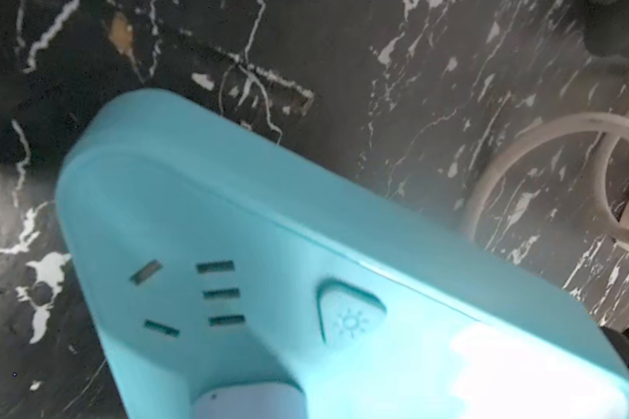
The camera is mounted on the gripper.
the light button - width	1 centimetre
